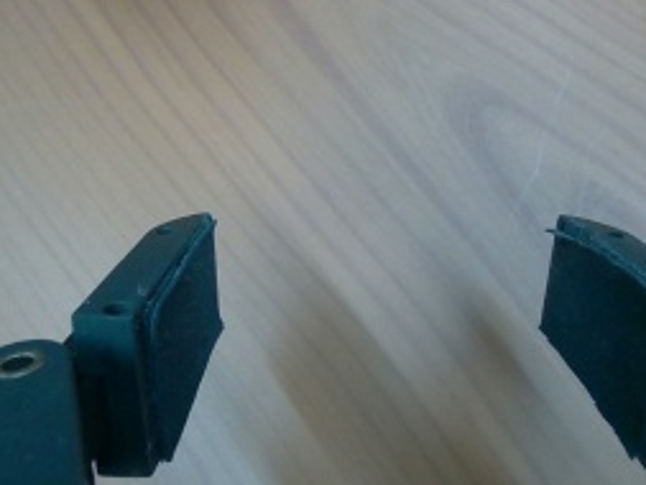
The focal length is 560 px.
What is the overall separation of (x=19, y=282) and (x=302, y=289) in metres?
0.072

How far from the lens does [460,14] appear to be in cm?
14.4

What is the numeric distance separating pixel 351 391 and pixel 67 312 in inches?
2.82

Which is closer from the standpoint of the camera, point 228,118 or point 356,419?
point 356,419

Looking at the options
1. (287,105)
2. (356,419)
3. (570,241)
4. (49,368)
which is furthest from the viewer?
(287,105)

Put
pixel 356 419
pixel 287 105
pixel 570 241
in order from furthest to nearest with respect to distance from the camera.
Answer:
pixel 287 105, pixel 356 419, pixel 570 241

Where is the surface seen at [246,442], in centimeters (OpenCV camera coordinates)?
(-1.7, 4.4, 12.3)

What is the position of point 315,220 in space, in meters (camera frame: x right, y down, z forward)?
(-0.002, -0.005, 0.134)

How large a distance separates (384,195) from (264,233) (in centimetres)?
3.0

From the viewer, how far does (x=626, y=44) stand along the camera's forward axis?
13.6 centimetres

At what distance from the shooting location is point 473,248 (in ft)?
0.419

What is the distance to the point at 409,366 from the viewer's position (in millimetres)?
123

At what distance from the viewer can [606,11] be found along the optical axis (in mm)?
139

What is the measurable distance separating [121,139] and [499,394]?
113mm

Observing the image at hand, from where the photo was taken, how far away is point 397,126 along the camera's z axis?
13.8 centimetres

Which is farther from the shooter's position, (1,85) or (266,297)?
(1,85)

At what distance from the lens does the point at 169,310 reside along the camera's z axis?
76mm

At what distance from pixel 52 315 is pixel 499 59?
128 millimetres

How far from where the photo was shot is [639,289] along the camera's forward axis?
2.86 inches

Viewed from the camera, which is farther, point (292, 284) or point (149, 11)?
point (149, 11)

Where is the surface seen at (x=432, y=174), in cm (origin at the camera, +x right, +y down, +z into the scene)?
(2.7, -1.6, 13.4)

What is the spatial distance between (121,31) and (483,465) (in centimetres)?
14.6

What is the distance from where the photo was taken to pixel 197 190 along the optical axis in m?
0.141
